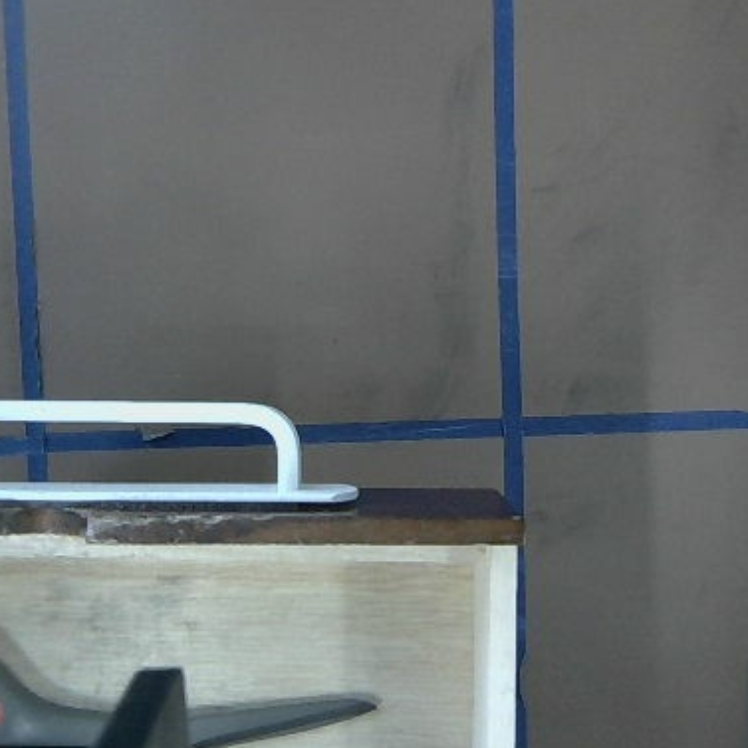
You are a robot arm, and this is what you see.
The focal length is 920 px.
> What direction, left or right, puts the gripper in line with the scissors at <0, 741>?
left
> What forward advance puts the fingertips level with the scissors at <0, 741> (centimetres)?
18.0 centimeters
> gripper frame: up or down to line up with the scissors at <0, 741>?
down
